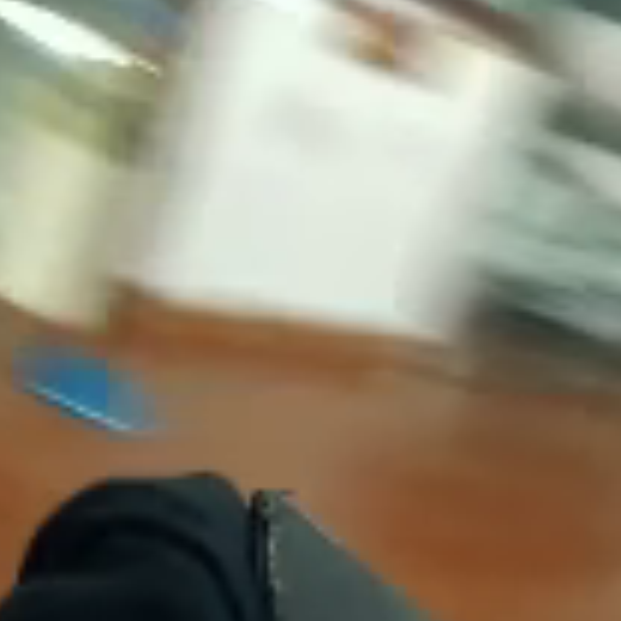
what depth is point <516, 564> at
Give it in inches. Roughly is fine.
57
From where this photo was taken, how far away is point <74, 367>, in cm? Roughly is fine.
142
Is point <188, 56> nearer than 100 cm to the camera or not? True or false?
False.
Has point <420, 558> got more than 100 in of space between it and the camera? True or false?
False.
